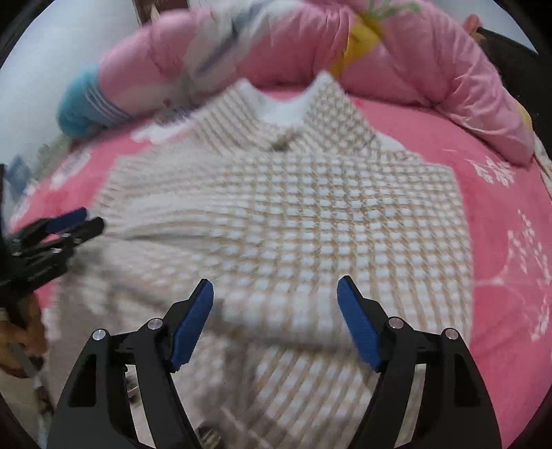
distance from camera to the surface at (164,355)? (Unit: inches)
About 2.4 in.

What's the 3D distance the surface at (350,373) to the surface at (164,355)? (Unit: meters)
0.108 m or so.

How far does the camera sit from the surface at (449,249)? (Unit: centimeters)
It's roughly 13.9 cm from the lens.

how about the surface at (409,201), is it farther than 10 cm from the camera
yes

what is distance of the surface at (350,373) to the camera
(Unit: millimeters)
The surface at (350,373) sits about 105 mm away.

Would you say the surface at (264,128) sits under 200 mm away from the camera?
no

